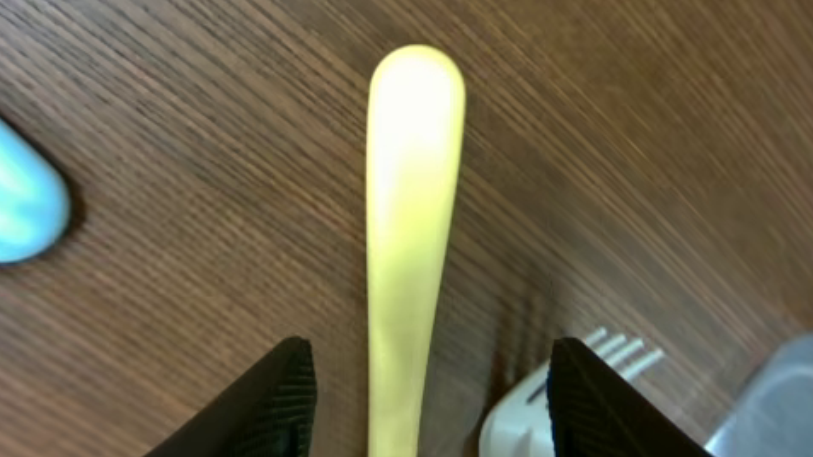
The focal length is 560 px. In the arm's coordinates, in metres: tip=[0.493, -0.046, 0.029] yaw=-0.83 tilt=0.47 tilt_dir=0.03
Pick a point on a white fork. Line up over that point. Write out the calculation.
White fork: at (517, 439)
Going straight down, the gripper lands at: (385, 300)
Offset right in the image ≈ 0.037 m
Offset up in the image ≈ -0.043 m
Image right, in the arm's axes = (cos(yaw), sin(yaw)) = (cos(-0.83), sin(-0.83)) = (0.675, -0.738)
Image up, in the arm's axes = (-sin(yaw), cos(yaw)) = (0.738, 0.675)
Move = offset right · image right + offset up · image up = 0.037 · (0.675, -0.738) + (-0.043) · (0.738, 0.675) = (-0.007, -0.056) m
Target = tip + move = (0.493, -0.046) + (-0.007, -0.056) = (0.486, -0.102) m
Length of the move = √((-0.007)² + (-0.056)²) = 0.056 m
Lined up already (within 0.02 m)? 0.056 ≥ 0.02, so no
